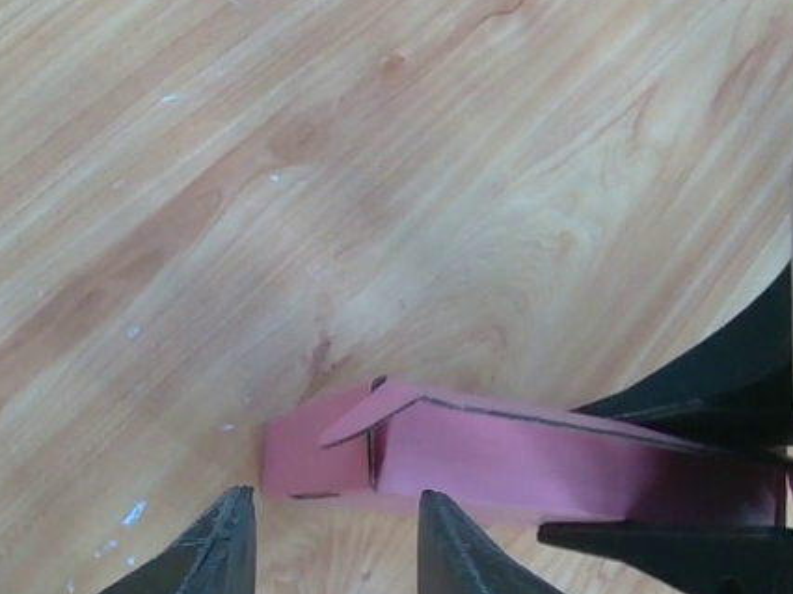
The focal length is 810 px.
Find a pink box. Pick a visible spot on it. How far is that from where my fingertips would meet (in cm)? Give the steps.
Where the fingertips would meet: pixel (334, 507), depth ≈ 14.9 cm
Pink box: pixel (378, 442), depth ≈ 17.9 cm
Forward = object depth − fingertip depth = 17.9 − 14.9 = 3.0 cm
Right of the fingertips ≈ 1.0 cm
Down from the fingertips ≈ -1.1 cm
Straight-line distance = √(forward² + right² + down²) = √(3.0² + 1.0² + (-1.1)²) = 3.3 cm
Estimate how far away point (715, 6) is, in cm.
34.3
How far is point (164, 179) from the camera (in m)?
0.25
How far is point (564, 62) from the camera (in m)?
0.31
